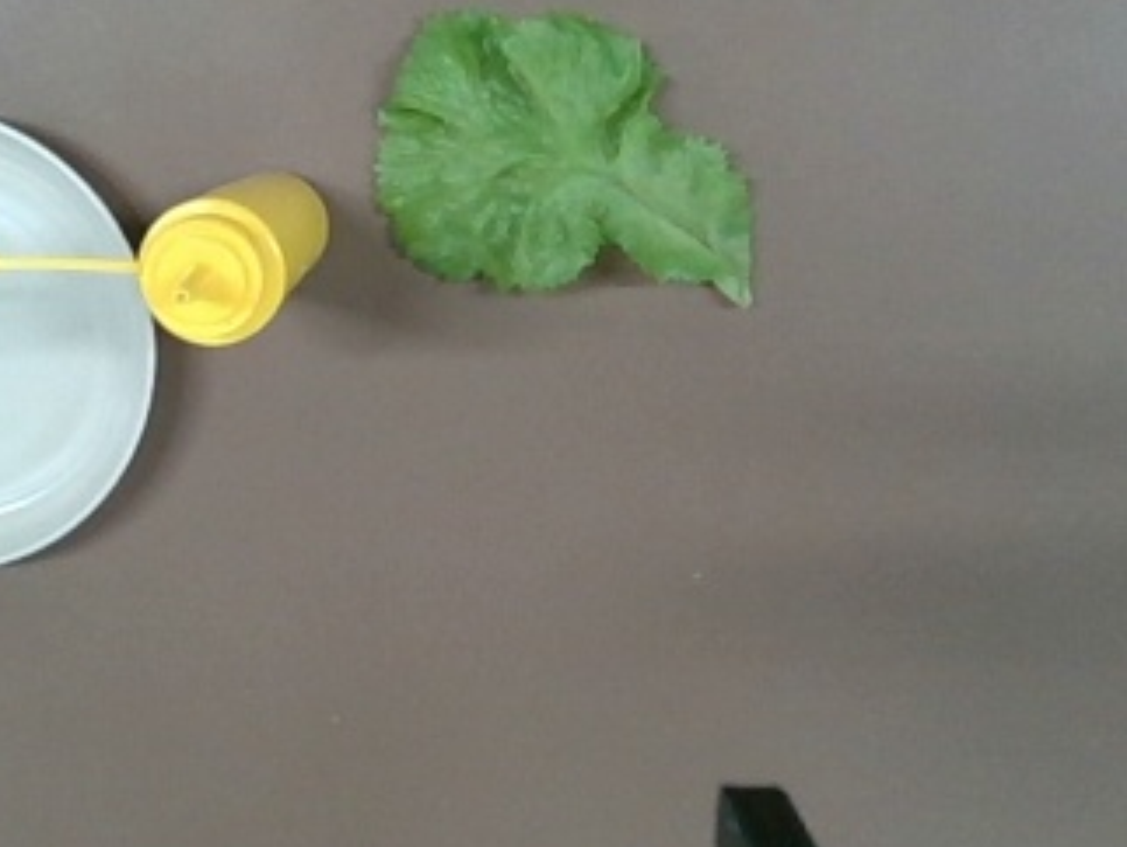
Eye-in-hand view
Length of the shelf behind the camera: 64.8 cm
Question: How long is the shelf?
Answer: 64.8 cm

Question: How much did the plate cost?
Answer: Can't tell from the photo.

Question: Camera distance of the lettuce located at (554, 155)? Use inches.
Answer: 21.5 inches.

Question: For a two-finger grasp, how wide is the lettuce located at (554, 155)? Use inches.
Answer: 5.8 inches.

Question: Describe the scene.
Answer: A green lettuce leaf lies on a plain brownish-grey surface, with a yellow squeeze bottle to its left. Part of a pale plate is visible at the left edge. A dark piece, probably part of the gripper, shows at the bottom edge.

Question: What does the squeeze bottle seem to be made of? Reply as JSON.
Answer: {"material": "plastic"}

